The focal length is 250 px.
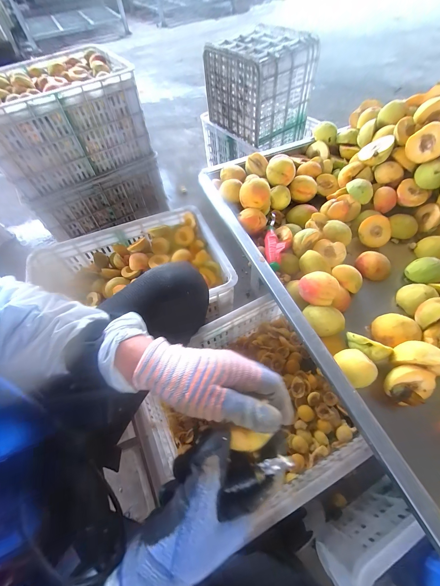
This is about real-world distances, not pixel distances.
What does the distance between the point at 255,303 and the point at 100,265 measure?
0.559 meters

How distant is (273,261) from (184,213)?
0.436m

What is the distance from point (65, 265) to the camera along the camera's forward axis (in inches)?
32.44

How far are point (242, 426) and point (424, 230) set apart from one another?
0.550 meters

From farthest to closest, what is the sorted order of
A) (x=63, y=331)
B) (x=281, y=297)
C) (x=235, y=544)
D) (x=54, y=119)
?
(x=54, y=119)
(x=281, y=297)
(x=63, y=331)
(x=235, y=544)

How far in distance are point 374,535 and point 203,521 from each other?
1.536 ft

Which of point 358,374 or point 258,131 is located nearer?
point 358,374

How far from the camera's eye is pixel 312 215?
51.7 centimetres

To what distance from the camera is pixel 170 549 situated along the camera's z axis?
0.596ft

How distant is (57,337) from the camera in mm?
242

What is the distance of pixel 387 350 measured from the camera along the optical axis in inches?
13.25

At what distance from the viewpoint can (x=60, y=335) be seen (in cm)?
24.1

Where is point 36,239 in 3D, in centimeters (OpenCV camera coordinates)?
(-94.1, -27.6, 126.9)

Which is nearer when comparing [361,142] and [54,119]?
[361,142]

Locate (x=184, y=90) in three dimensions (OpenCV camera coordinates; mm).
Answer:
(-319, -1819, 2214)

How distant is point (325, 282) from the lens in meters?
0.388

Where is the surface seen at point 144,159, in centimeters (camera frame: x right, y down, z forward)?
(-31.7, -55.8, 103.3)

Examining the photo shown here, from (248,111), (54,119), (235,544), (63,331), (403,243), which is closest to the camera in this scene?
(235,544)

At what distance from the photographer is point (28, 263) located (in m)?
0.784

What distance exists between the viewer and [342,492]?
0.612 m

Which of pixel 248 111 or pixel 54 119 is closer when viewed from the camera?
pixel 54 119

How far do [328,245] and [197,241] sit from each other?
1.460 feet

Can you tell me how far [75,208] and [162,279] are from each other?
0.845m
